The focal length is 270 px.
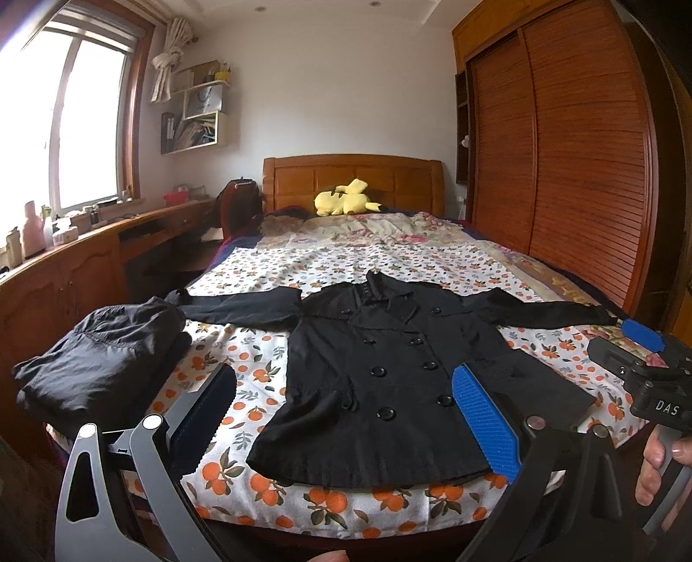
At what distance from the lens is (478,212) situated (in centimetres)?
171.0

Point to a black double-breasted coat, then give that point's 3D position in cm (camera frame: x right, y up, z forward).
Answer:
(381, 372), at (6.6, -14.4, 45.3)

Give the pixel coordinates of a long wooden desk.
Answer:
(87, 264)

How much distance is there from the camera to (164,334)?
432 millimetres

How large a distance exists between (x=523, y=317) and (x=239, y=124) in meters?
2.419

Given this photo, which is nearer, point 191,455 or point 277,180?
point 191,455

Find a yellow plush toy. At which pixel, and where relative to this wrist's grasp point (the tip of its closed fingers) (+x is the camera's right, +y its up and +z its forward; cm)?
[344, 199], offset (0.2, 71.4, 176.1)

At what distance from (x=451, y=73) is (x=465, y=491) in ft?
9.251

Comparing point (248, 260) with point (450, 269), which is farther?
point (248, 260)

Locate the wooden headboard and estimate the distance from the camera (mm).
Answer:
[324, 173], 1995 mm

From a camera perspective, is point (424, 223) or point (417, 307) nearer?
point (417, 307)

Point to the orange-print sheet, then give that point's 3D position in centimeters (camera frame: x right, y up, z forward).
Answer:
[242,346], at (-21.8, -11.9, 53.5)

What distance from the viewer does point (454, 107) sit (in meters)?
1.843

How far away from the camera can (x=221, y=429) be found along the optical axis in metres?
0.315

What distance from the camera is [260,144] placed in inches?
76.63

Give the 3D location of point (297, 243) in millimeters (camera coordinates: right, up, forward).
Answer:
(-254, 261, 1415)

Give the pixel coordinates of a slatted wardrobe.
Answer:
(562,143)

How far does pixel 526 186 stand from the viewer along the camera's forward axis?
111.1cm

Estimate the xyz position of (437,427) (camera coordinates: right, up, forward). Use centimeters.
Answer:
(13.0, -19.0, 32.0)

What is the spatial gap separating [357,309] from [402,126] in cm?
197.5

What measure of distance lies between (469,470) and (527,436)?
10.35 inches

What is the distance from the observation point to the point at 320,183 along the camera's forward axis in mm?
2009

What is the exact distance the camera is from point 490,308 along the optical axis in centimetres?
61.8
